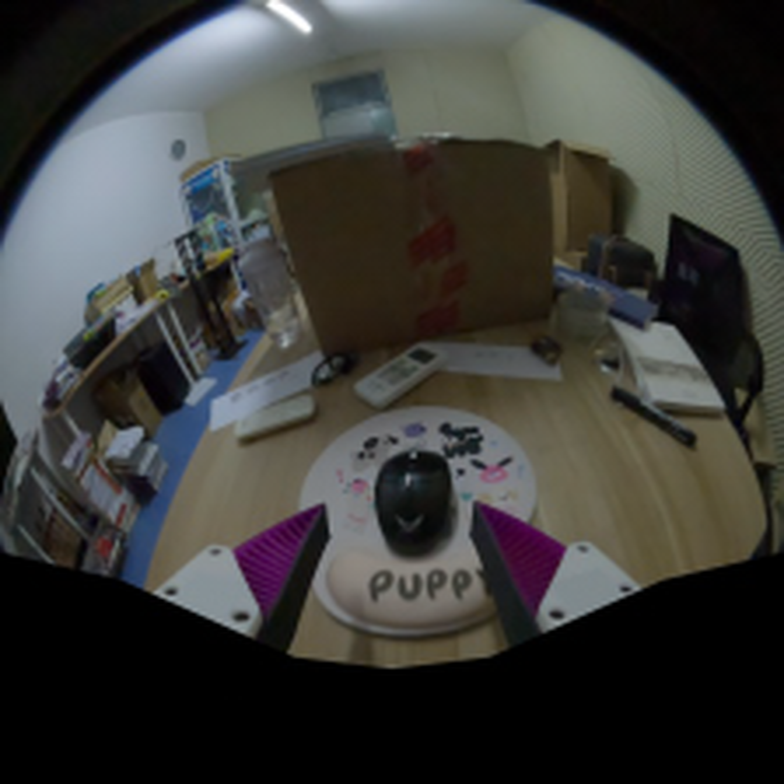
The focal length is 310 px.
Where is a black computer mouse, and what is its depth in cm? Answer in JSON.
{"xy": [414, 502], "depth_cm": 23.3}
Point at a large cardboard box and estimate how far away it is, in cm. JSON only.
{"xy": [390, 246], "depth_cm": 39.9}
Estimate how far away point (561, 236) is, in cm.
167.5
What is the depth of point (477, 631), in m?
0.17
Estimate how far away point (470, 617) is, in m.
0.17
